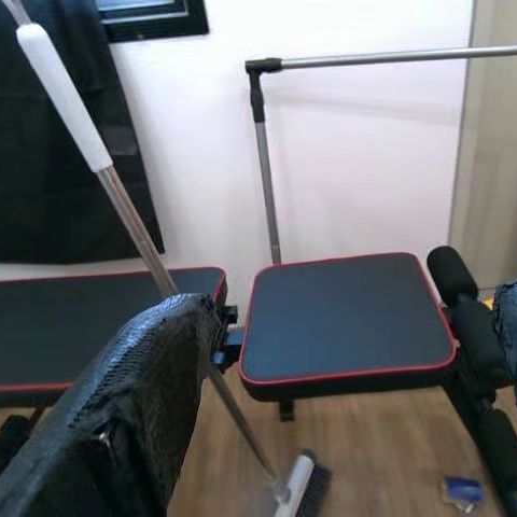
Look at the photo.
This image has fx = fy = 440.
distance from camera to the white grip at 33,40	35 centimetres
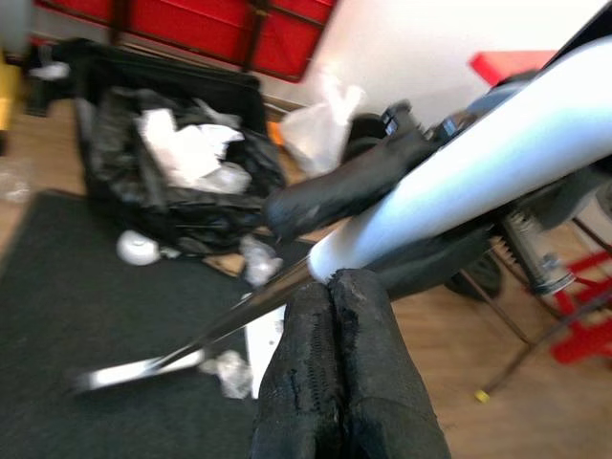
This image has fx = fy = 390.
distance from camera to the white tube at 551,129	12 centimetres
